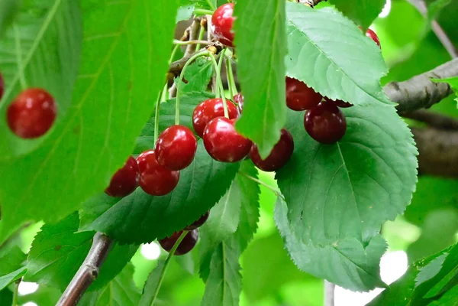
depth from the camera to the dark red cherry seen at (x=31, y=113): 12 in
